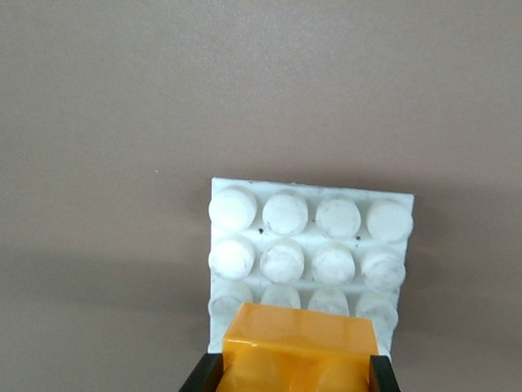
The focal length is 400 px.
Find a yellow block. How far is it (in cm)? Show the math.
Position in the image: (298, 362)
Edge pixels: (224, 365), (367, 384)
Size in the image = √((367 - 224)² + (384 - 365)²) = 144 px
True size ≈ 5.4 cm
Depth = focal length × true size / size in the image = 400 × 5.4 / 144 = 15.0 cm
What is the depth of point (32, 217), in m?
0.253
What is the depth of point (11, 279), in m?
0.265
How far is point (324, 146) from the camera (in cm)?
24.8
